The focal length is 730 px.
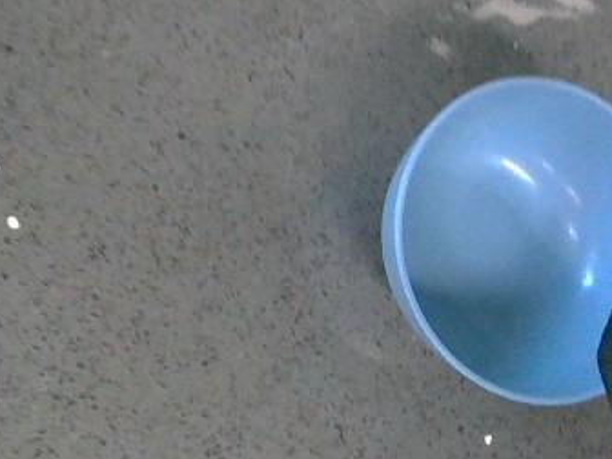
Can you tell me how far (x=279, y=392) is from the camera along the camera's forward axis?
326 millimetres

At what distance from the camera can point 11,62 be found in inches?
12.19

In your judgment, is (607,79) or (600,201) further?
(607,79)

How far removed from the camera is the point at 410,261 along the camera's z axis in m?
0.320

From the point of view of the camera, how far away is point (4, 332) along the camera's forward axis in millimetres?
291

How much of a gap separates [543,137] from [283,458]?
7.18 inches

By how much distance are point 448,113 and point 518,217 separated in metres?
0.080

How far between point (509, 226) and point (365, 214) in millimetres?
65

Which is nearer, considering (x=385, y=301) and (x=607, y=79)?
(x=385, y=301)

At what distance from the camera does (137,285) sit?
1.025 ft

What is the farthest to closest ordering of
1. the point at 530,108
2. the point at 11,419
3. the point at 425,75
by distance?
the point at 425,75
the point at 530,108
the point at 11,419

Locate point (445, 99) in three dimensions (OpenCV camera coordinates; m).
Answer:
(0.071, -0.067, 0.379)

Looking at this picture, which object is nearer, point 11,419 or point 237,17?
point 11,419

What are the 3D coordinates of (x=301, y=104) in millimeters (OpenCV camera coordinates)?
(-3, -61, 352)

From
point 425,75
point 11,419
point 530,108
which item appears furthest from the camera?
point 425,75

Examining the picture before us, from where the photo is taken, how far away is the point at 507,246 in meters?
0.341

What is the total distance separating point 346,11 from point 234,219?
0.406 feet

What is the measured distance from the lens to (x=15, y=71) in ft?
1.016

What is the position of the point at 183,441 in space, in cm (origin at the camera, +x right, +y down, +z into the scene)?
(-5.2, 8.9, 30.9)

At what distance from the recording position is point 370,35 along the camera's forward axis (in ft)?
1.211

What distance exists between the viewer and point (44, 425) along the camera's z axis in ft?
0.956
